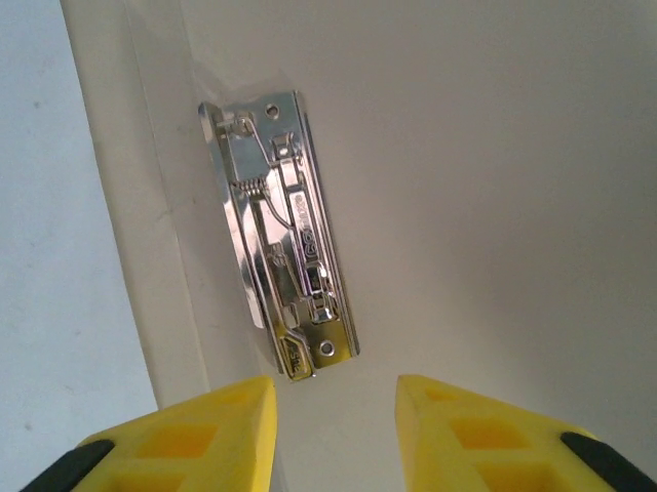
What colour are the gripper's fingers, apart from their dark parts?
Yellow
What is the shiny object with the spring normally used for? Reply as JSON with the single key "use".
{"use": "holding sheets of paper in place, as on a clipboard or in a file"}
From the camera's viewpoint, is the metal clip at (281, 241) closer in than pixel (520, 422)? Answer yes or no.
No.
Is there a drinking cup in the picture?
No, there isn't one.
